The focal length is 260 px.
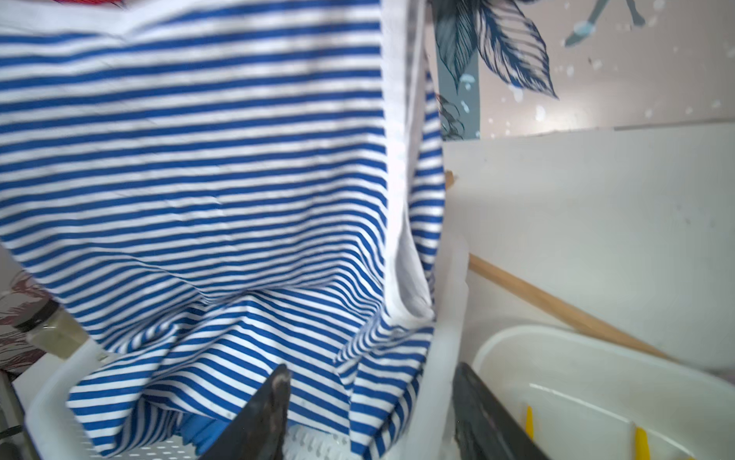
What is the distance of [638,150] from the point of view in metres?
0.396

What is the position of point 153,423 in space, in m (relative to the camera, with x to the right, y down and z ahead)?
(-0.174, 0.147, 0.217)

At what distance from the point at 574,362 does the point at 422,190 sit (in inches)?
6.82

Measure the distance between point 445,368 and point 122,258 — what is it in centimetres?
23.8

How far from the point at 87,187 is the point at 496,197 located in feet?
1.492

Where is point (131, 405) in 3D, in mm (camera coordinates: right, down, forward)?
(-173, 119, 194)

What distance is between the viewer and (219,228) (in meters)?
0.183

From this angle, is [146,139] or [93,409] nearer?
[146,139]

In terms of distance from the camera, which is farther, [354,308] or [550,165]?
[550,165]

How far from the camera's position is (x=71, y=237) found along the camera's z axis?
0.584 feet

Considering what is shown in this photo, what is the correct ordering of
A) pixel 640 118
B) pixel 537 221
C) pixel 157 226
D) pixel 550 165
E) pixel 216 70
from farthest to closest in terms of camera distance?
pixel 640 118
pixel 550 165
pixel 537 221
pixel 157 226
pixel 216 70

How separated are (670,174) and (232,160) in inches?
20.65

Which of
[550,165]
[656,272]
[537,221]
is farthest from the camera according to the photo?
[550,165]

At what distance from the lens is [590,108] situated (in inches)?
19.06

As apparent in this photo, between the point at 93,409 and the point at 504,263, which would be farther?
the point at 504,263

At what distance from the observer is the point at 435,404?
0.495 feet

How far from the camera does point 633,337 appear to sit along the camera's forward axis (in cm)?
22.8

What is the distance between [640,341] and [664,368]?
0.254ft

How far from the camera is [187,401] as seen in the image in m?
0.215

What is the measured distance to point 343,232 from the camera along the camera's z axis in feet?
0.631

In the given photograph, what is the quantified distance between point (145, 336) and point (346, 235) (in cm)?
19.3

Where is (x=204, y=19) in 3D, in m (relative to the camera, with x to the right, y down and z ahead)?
(-0.079, -0.094, 0.125)

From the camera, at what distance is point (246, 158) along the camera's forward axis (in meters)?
0.157
